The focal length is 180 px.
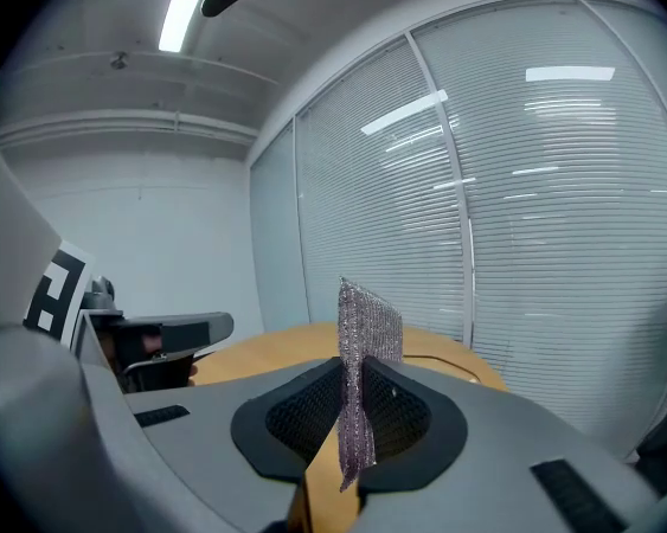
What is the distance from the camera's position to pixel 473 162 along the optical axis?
50.6cm

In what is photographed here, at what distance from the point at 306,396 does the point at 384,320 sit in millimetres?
76

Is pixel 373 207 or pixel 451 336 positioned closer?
pixel 451 336

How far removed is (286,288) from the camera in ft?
5.078

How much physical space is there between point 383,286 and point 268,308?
1.459 m

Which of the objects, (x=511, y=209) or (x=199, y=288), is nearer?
(x=511, y=209)

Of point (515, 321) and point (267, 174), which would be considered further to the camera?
point (267, 174)

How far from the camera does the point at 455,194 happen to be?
0.577 m

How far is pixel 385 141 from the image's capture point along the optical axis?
2.500ft

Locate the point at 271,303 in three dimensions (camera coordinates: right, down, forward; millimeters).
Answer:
(-646, 385, 1816)

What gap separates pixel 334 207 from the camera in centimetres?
104.7

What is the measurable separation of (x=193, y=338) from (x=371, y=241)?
0.830 m

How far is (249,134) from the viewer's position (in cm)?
179.4

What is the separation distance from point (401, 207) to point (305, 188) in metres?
0.760

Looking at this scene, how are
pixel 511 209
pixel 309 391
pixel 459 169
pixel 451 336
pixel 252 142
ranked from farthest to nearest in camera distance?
1. pixel 252 142
2. pixel 451 336
3. pixel 459 169
4. pixel 511 209
5. pixel 309 391

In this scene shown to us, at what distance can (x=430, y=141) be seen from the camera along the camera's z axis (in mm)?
611

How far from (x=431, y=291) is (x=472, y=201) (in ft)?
1.300

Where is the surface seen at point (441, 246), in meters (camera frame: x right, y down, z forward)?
(0.431, -0.082, 0.643)

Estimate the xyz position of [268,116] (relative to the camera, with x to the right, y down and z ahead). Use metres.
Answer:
(-0.766, -1.680, 1.653)

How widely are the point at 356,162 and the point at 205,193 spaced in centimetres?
192.2

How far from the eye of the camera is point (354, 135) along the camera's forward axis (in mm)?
889

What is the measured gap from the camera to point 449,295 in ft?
2.074

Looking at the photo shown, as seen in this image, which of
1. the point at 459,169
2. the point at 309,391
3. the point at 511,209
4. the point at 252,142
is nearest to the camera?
the point at 309,391
